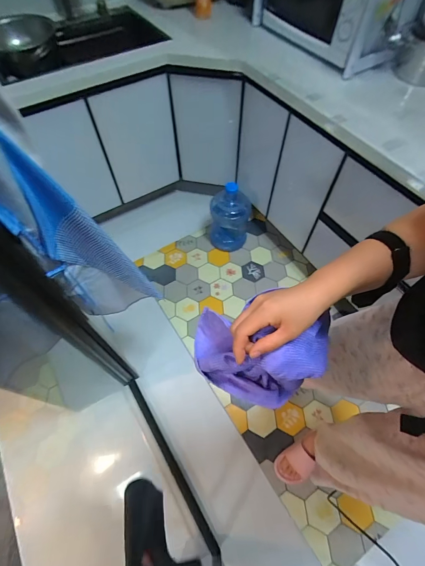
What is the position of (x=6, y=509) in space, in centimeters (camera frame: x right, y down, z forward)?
(-68.9, 75.9, 98.0)

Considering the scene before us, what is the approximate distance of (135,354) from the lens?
1255 millimetres

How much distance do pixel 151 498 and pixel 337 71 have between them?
1351 millimetres

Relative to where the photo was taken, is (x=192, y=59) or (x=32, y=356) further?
(x=192, y=59)

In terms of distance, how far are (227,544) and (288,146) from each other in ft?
4.876

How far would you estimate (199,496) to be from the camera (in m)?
1.030

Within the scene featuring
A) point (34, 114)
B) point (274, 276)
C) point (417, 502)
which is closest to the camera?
point (417, 502)

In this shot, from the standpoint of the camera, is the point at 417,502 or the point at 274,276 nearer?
the point at 417,502

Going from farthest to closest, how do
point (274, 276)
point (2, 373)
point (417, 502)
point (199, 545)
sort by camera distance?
point (274, 276)
point (199, 545)
point (2, 373)
point (417, 502)

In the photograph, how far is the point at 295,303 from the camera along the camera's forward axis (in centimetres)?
34.6

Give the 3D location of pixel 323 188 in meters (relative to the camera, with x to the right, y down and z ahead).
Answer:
(0.512, -0.436, 1.347)

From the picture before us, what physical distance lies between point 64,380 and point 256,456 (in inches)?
31.05

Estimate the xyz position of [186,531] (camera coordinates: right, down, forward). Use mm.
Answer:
(-86, 811, 957)

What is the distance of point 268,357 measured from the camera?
359 mm

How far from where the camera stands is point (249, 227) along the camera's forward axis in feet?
5.384

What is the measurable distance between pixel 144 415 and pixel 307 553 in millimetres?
738

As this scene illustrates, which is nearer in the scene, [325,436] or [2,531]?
[325,436]

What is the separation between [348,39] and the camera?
100.4cm

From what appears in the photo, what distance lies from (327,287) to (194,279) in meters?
1.148

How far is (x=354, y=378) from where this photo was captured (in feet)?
2.181

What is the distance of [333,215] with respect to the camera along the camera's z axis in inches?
45.32

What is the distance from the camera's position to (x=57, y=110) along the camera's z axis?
3.609 ft

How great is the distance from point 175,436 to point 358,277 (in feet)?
3.384
